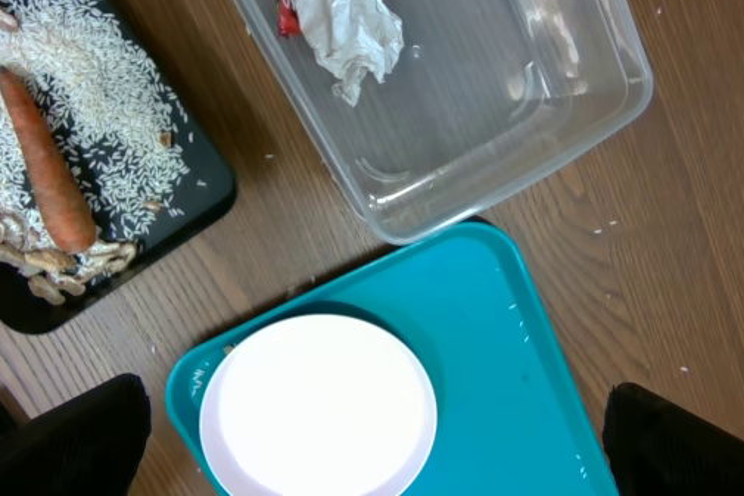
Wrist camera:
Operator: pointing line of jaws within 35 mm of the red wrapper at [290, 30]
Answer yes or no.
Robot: No.
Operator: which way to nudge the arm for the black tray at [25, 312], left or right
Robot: That's left.
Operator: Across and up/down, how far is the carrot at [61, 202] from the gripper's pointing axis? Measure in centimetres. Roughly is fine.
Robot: To center the carrot at [61, 202] on the tool axis, the gripper moves 21 cm to the left and 5 cm down.
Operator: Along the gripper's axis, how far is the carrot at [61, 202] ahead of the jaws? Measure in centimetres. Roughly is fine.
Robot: 22 cm in the pointing direction.
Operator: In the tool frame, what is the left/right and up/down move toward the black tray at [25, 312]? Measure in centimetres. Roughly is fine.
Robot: Move the gripper 25 cm to the left and 13 cm down.
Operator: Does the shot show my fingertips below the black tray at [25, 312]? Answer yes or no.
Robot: Yes.
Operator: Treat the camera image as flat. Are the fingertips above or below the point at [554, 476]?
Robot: The fingertips appear above the point at [554, 476] in the camera image.
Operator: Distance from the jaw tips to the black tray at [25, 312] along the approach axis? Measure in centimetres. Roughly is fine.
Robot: About 21 cm, forward only.
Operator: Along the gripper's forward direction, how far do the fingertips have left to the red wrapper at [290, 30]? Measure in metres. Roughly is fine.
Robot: The red wrapper at [290, 30] is 0.28 m ahead.
